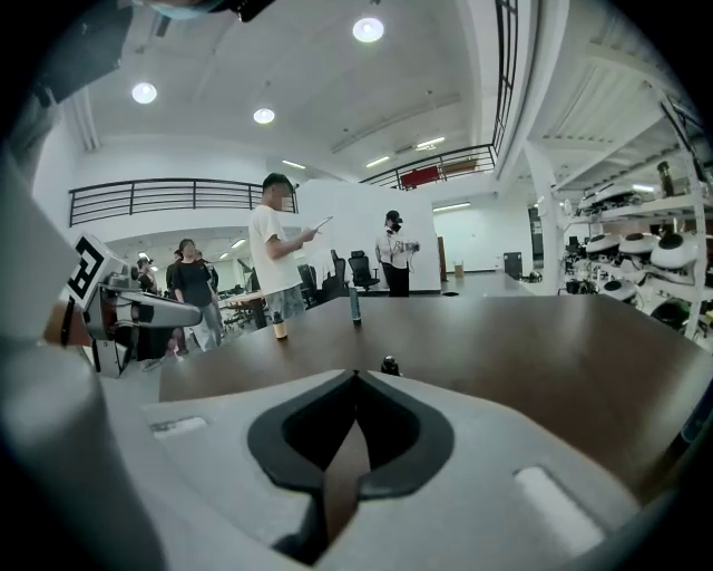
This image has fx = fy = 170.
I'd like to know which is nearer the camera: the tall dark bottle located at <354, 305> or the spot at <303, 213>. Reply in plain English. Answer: The tall dark bottle located at <354, 305>, it seems.
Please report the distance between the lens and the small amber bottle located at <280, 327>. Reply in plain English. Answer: Approximately 1.4 ft.
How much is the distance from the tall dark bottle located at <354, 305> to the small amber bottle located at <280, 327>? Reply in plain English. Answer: It comes to 0.7 ft.
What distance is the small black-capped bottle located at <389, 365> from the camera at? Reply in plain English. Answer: 0.6 ft from the camera.
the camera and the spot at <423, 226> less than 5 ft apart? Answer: no
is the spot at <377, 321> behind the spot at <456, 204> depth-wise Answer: no
